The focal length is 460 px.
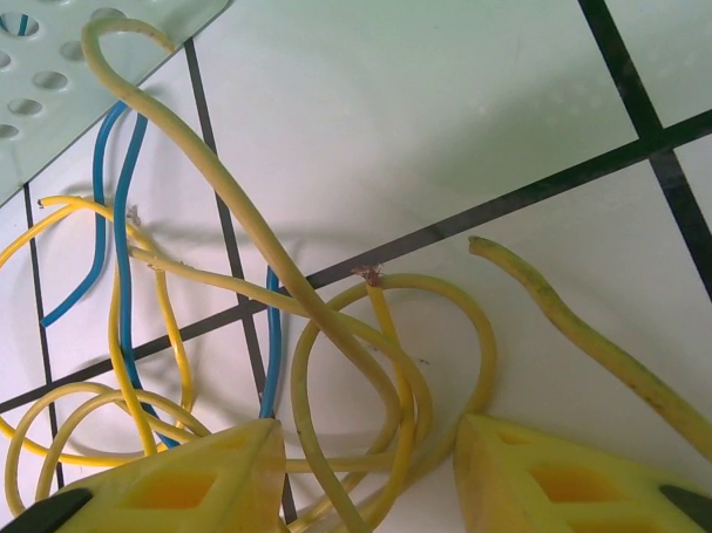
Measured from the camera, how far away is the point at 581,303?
0.278 feet

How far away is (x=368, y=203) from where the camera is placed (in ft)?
0.356

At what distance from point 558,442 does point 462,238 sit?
0.139 feet

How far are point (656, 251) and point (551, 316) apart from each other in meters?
0.021

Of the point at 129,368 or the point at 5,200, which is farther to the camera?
the point at 5,200

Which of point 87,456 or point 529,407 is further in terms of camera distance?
point 87,456

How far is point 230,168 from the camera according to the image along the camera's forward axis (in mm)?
131

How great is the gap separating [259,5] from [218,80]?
0.078 ft

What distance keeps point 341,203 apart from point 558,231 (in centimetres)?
4.9

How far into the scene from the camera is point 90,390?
6.04 inches

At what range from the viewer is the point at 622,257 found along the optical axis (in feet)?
0.269

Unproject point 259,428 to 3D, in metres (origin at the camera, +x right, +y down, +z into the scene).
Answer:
(-0.018, 0.030, 0.084)

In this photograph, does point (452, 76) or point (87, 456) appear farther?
point (87, 456)

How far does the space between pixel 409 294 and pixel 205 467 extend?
53mm

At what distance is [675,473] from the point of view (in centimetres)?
7.6

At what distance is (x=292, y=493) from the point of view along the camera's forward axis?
0.113 metres

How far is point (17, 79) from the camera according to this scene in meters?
0.132

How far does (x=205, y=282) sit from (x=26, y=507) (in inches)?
4.87

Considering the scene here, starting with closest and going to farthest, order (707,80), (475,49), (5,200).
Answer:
(707,80) < (475,49) < (5,200)

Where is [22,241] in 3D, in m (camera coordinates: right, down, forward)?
(-0.128, -0.009, 0.179)

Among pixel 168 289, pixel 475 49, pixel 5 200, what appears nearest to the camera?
pixel 475 49

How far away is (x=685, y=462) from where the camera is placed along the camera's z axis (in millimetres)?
75

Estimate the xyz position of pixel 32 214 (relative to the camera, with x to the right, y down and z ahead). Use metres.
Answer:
(-0.128, -0.020, 0.184)
